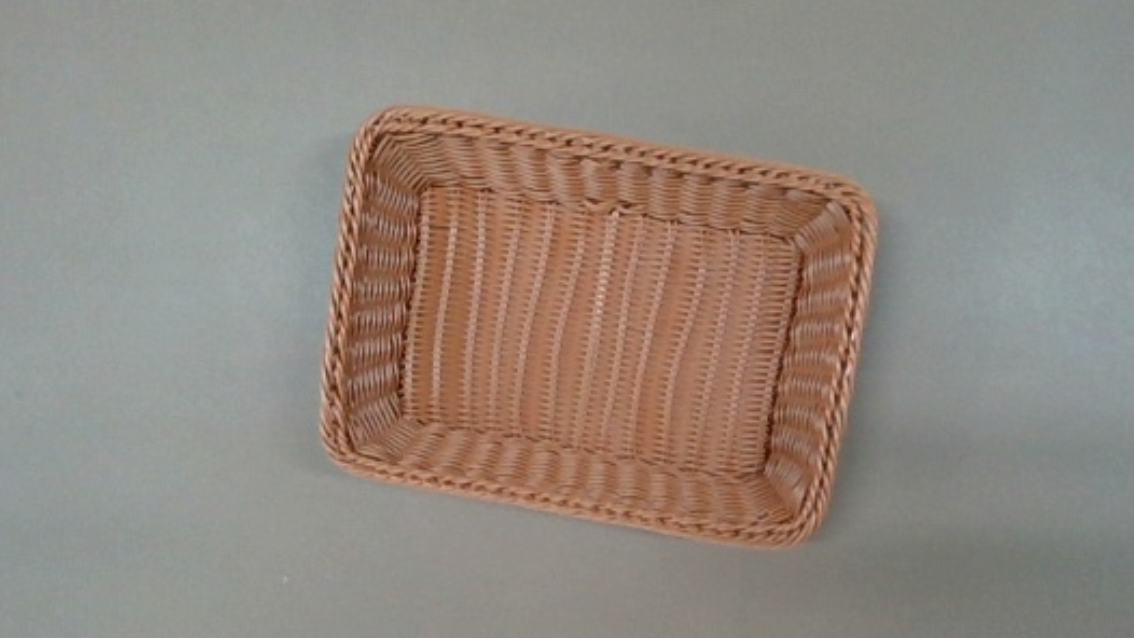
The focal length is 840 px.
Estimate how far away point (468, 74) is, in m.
0.590
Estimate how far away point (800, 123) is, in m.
0.583
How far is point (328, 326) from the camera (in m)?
0.555
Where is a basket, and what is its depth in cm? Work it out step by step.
Location: (593, 326)
Endpoints: (333, 283), (852, 370)
Apparent span = sqrt((852 - 333)**2 + (370 - 283)**2) = 526 px
Actual span ~ 34.5 cm
Depth = focal length * actual span / apparent span = 840 * 34.5 / 526 = 55.1 cm
